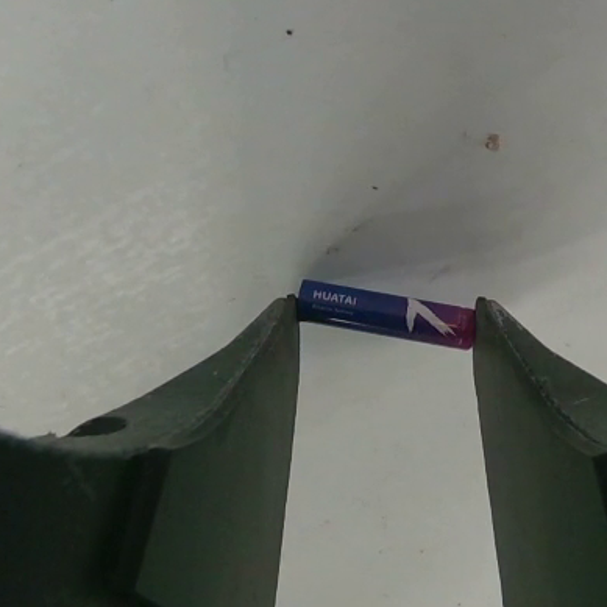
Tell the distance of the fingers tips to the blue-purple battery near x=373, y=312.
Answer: ~9 millimetres.
